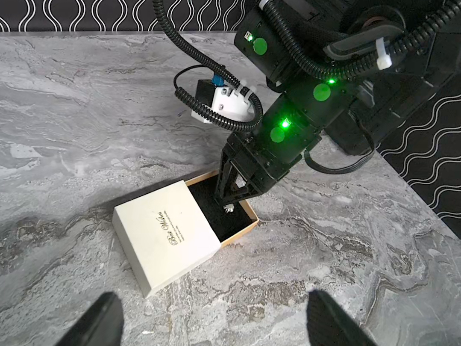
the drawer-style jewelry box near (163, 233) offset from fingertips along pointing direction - 18.2cm.
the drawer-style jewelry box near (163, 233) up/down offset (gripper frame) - Down 13.6cm.
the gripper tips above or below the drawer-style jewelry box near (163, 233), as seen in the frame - Below.
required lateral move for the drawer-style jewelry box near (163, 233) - Left.
